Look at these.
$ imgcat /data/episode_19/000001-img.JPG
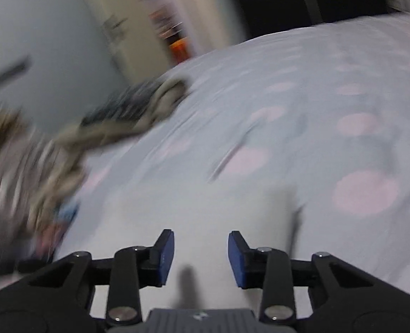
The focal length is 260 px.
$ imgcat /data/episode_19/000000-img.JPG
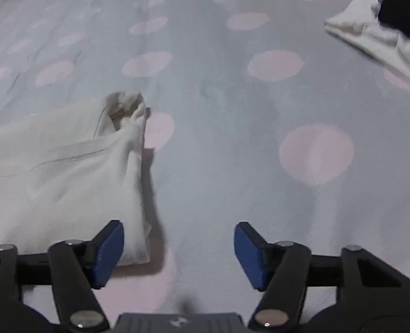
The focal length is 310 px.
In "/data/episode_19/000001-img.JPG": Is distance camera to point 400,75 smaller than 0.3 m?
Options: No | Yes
No

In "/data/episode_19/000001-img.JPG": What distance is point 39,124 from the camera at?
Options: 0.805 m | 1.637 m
1.637 m

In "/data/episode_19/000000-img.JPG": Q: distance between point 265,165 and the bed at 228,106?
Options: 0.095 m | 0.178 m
0.095 m

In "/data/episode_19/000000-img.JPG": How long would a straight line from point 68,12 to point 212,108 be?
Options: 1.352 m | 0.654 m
0.654 m

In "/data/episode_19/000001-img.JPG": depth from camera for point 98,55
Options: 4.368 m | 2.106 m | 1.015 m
2.106 m

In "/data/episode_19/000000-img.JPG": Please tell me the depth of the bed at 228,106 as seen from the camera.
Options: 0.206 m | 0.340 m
0.340 m

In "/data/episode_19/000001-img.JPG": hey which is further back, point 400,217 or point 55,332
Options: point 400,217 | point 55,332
point 400,217

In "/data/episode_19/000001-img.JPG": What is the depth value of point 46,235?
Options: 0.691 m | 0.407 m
0.407 m

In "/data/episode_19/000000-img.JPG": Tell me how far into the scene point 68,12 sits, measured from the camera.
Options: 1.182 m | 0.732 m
0.732 m

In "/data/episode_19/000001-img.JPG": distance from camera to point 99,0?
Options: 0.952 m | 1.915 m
1.915 m

